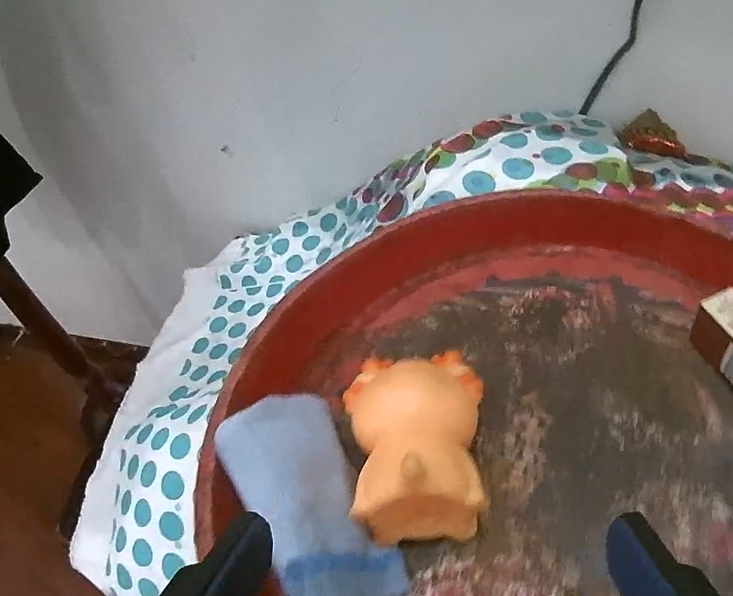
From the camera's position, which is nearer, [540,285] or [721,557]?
[721,557]

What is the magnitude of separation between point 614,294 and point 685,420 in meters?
0.092

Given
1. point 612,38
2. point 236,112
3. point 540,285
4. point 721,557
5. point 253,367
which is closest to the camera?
point 721,557

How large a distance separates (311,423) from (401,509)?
0.055 metres

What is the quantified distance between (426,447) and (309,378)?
0.110m

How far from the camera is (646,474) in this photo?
0.546ft

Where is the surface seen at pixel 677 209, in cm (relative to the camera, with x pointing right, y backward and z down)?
(23.2, -29.8, -8.0)

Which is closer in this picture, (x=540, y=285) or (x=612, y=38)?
(x=540, y=285)

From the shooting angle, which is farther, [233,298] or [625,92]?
[233,298]

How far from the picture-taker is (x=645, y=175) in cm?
33.1

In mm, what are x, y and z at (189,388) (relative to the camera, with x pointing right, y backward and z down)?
(-196, -480, 90)

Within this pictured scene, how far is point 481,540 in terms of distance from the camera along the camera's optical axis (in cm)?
16.7

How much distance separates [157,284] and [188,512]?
2.227 feet

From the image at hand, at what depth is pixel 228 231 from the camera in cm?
72.3

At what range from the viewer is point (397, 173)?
1.660ft

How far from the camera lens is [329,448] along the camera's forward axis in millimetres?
180

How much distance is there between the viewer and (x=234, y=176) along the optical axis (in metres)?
0.637

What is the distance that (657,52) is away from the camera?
12.73 inches

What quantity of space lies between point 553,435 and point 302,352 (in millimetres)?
137

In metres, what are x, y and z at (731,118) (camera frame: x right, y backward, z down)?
(0.329, -0.323, -0.195)

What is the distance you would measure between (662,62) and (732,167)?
0.121m

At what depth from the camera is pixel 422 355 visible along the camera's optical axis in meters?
0.247

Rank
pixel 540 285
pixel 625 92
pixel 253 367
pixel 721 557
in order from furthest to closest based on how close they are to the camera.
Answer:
pixel 625 92, pixel 540 285, pixel 253 367, pixel 721 557
